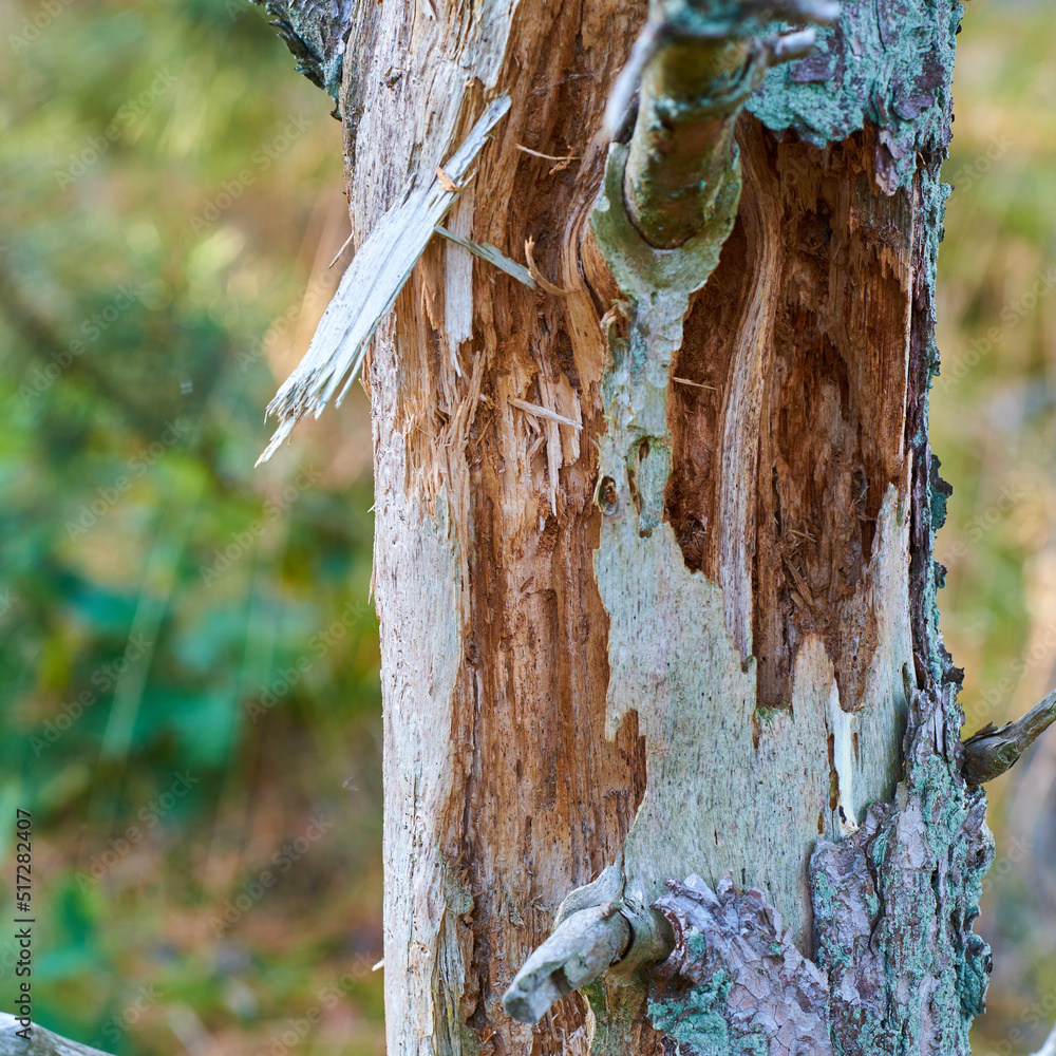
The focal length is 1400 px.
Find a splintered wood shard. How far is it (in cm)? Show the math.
Pixel: (371, 288)
Opposite edges: (257, 463), (504, 95)
Size in the image = sqrt((504 - 257)^2 + (463 - 95)^2) = 443 px
True size: about 15.0 cm
Depth = focal length * true size / size in the image = 1400 * 15.0 / 443 = 47.4 cm
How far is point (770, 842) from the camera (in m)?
0.49
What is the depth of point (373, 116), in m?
0.50
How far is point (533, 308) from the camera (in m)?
0.49
